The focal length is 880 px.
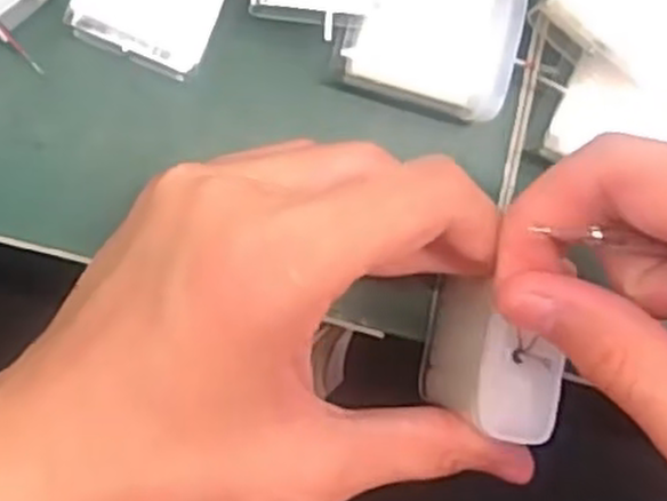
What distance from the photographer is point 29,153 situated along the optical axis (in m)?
0.250

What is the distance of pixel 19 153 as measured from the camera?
0.820 ft

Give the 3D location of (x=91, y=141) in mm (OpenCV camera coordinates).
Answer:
(-73, -33, 254)

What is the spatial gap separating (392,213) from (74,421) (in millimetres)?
91

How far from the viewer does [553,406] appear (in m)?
0.231

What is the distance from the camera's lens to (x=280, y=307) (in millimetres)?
197

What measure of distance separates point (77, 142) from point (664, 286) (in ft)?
0.524

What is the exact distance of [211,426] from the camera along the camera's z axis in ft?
0.673

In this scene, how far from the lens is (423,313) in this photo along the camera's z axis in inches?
10.94

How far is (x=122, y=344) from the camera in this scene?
0.207 m

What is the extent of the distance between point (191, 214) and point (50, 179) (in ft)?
0.224

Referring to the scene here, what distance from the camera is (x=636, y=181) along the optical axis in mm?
190

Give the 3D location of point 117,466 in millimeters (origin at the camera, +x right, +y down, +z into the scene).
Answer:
(-52, 50, 209)

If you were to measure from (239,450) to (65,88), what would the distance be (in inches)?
4.58

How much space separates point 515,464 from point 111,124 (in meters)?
0.148

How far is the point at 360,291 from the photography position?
0.277 meters

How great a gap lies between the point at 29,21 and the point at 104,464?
0.127 metres

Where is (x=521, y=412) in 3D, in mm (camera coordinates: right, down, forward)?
(45, 39, 234)
